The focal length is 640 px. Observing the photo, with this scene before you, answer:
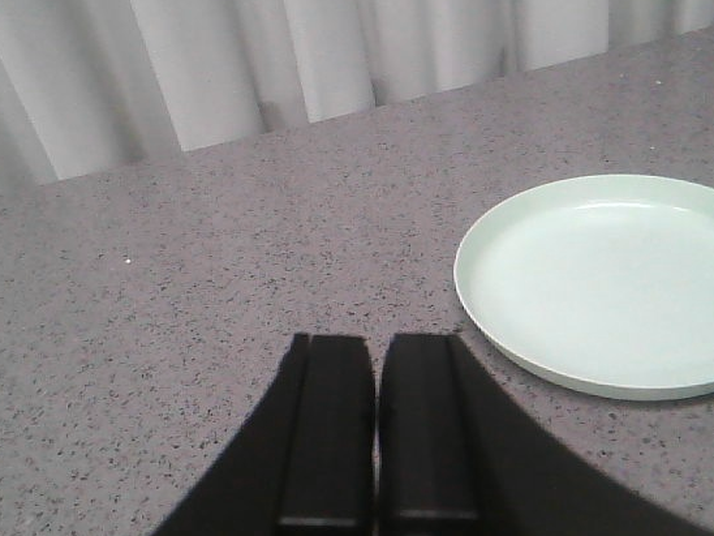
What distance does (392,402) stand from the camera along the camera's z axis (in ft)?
0.319

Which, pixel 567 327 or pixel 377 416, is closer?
pixel 377 416

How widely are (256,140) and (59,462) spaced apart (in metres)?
0.367

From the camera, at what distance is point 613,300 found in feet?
1.160

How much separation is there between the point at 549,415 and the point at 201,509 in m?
0.262

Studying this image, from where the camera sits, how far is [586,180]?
1.392ft

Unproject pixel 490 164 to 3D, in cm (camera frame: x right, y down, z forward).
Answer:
(10.7, -8.3, 50.5)

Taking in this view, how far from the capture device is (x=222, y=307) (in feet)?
1.393

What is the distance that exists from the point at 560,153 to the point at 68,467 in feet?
1.304

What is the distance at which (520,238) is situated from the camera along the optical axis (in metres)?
0.413

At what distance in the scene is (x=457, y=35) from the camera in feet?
2.030

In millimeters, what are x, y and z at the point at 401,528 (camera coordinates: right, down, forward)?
(5, 30, 77)

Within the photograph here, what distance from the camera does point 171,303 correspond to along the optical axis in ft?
1.442

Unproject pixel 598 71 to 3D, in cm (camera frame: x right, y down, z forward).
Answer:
(23.7, -19.3, 61.2)

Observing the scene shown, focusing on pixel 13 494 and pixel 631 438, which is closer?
pixel 631 438

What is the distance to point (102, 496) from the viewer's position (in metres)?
0.324

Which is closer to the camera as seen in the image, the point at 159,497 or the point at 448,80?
the point at 159,497

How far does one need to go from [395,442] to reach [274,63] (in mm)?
611

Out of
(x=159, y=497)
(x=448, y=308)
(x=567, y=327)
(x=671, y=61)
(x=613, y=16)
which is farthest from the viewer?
(x=613, y=16)

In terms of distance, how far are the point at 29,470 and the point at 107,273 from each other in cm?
17.2

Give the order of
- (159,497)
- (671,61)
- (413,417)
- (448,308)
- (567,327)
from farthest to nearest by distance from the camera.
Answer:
(671,61)
(448,308)
(567,327)
(159,497)
(413,417)

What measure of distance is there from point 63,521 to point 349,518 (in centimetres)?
29.4

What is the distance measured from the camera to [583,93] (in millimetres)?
578
